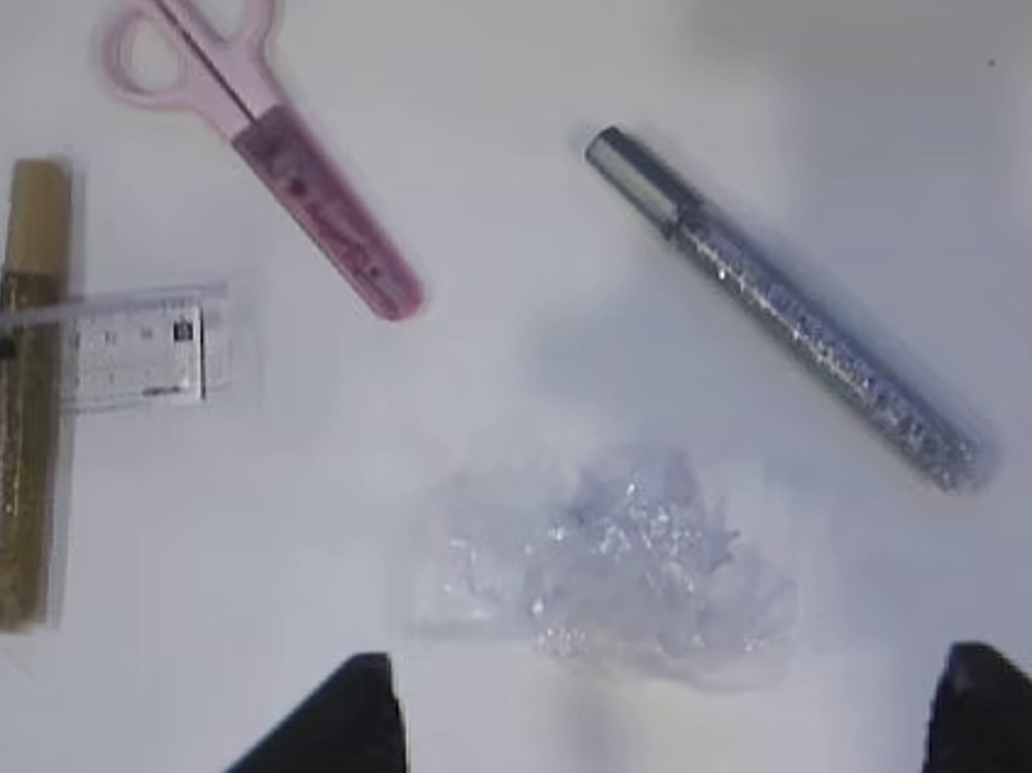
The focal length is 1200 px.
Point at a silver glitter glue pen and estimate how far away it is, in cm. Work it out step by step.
Location: (788, 306)
Endpoints: (594, 136), (978, 485)
Apparent size = sqrt((978 - 594)^2 + (485 - 136)^2) = 519 px
Real size ≈ 13.2 cm
Distance = focal length * real size / apparent size = 1200 * 13.2 / 519 = 30.5 cm
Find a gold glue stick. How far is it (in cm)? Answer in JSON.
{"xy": [20, 392], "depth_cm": 32.3}
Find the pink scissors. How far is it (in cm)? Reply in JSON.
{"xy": [262, 123], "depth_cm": 32.9}
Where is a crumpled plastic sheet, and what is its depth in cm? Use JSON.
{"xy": [619, 563], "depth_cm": 31.0}
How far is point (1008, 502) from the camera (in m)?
0.299
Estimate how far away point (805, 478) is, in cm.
30.6
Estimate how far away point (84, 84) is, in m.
0.343
